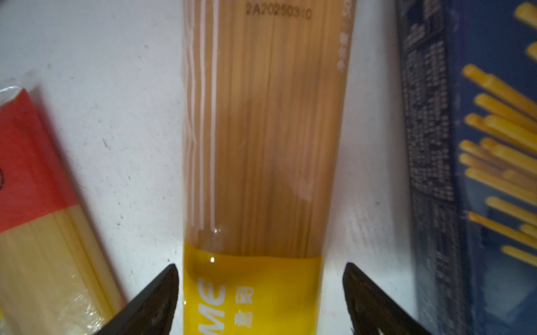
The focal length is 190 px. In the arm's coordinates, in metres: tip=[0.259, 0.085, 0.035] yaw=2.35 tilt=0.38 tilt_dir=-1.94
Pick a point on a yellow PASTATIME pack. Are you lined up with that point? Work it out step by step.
Yellow PASTATIME pack: at (245, 294)
Spot straight below the gripper: (261, 274)
Offset right in the image ≈ -0.006 m
Offset up in the image ≈ -0.001 m
Image right, in the arm's axes = (cos(yaw), sin(yaw)) = (cos(2.35), sin(2.35)) = (-0.703, 0.711)
Image up, in the arm's axes = (-sin(yaw), cos(yaw)) = (-0.711, -0.703)
Move = offset right * image right + offset up * image up = -0.006 * (-0.703, 0.711) + (-0.001) * (-0.711, -0.703) = (0.005, -0.004) m
Target = tip + move = (0.259, 0.085) + (0.005, -0.004) = (0.264, 0.081) m
Length of the move = sqrt(0.005^2 + (-0.004)^2) = 0.006 m
Lined up (within 0.02 m)? 0.006 < 0.02, so yes
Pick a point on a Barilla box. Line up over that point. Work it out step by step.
Barilla box: at (468, 44)
Spot straight below the gripper: (261, 274)
Offset right in the image ≈ 0.070 m
Offset up in the image ≈ 0.092 m
Image right, in the arm's axes = (cos(yaw), sin(yaw)) = (cos(2.35), sin(2.35)) = (-0.703, 0.711)
Image up, in the arm's axes = (-sin(yaw), cos(yaw)) = (-0.711, -0.703)
Move = offset right * image right + offset up * image up = 0.070 * (-0.703, 0.711) + 0.092 * (-0.711, -0.703) = (-0.115, -0.015) m
Target = tip + move = (0.259, 0.085) + (-0.115, -0.015) = (0.144, 0.070) m
Length of the move = sqrt((-0.115)^2 + (-0.015)^2) = 0.116 m
Lined up before moving (within 0.02 m)? 0.116 >= 0.02, so no
